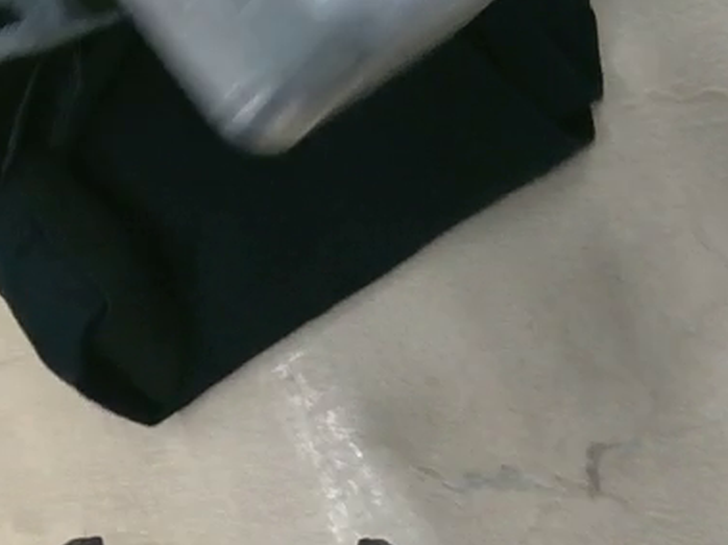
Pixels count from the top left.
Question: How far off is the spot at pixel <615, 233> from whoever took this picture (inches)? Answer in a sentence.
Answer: Measured from the camera, the spot at pixel <615, 233> is 7.7 in away.

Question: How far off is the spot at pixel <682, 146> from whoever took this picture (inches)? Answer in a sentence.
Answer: Measured from the camera, the spot at pixel <682, 146> is 7.6 in away.

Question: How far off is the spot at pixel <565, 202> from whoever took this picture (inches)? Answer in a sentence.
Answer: Measured from the camera, the spot at pixel <565, 202> is 7.8 in away.

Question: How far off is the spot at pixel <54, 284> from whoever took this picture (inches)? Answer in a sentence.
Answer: Measured from the camera, the spot at pixel <54, 284> is 7.5 in away.

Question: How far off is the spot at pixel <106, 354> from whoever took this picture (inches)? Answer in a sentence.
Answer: Measured from the camera, the spot at pixel <106, 354> is 7.7 in away.

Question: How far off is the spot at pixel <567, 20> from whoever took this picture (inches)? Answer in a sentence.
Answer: Measured from the camera, the spot at pixel <567, 20> is 7.7 in away.

